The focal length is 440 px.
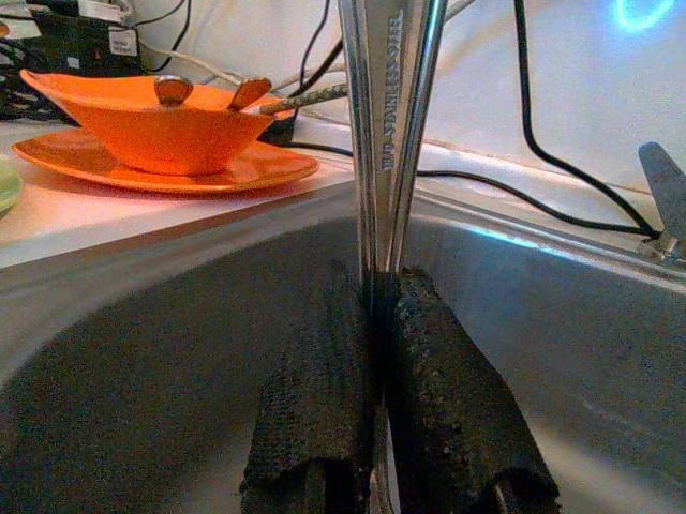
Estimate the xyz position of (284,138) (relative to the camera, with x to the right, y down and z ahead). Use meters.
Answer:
(-0.066, -0.131, 0.506)

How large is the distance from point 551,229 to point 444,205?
0.292 ft

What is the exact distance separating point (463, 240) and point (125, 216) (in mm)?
247

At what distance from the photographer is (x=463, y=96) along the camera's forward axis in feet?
1.386

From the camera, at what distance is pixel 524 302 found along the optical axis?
33.8 cm

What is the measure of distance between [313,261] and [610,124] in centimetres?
28.0

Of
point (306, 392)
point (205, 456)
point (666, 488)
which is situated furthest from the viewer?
point (666, 488)

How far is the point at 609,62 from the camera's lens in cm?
35.3

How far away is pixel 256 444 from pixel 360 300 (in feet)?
0.112

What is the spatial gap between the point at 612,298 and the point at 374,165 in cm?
29.8

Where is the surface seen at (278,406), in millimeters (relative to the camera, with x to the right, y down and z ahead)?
(-9, 23, 62)

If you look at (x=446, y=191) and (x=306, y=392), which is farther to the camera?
(x=446, y=191)

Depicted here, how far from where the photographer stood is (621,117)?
1.180 ft

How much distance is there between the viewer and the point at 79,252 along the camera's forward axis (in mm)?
207

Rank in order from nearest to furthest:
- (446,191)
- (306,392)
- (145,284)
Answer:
1. (306,392)
2. (145,284)
3. (446,191)

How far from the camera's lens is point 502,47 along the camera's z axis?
38.9 cm

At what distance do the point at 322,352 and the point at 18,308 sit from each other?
149 millimetres

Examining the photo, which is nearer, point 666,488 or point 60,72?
point 666,488

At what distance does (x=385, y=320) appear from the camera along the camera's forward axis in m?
0.086

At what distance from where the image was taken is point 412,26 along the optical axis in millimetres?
76

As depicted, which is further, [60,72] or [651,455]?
[60,72]

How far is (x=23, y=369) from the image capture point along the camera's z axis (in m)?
0.145

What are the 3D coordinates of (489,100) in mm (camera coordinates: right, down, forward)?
(142, -144, 410)
